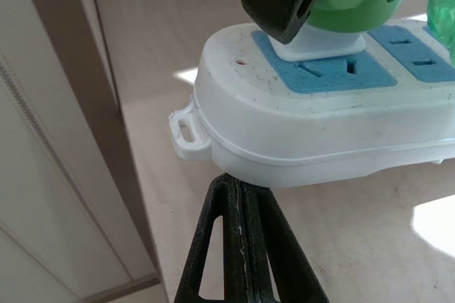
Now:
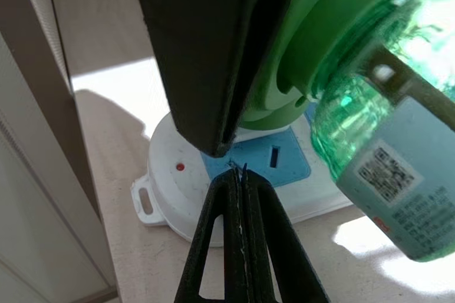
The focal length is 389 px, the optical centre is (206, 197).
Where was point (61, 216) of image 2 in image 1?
[89, 211]
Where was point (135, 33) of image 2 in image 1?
[182, 38]
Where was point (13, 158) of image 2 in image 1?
[46, 154]
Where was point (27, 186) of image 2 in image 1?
[58, 181]
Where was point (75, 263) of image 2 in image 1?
[101, 257]
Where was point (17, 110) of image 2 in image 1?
[52, 108]
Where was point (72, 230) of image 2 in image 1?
[99, 225]
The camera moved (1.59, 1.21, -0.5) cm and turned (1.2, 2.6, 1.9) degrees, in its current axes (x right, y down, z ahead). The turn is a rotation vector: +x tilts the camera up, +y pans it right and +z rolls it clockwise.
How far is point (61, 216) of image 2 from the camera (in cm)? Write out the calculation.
Match in image 1: (89, 211)
Lens distortion: small
Without the rotation = (89, 211) rotated by (-1.2, -2.6, -1.9) degrees = (70, 224)
Disparity in x = 70 - 61 = 9 px, too small to triangulate
Estimated depth ≈ 59.1 cm
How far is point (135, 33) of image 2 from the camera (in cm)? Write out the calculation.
Match in image 1: (182, 38)
Lens distortion: small
Without the rotation = (182, 38) rotated by (-1.2, -2.6, -1.9) degrees = (159, 48)
Disparity in x = 159 - 135 = 24 px
Pixels from centre = 159 - 206 = -47 px
Depth = (focal length · move right - pixels from centre · move ahead) / disparity = (389 · 1.59 - (-47) · (-0.5)) / 24 = (618.51 - 23.5) / 24 = 595.01 / 24 = 24.8 cm
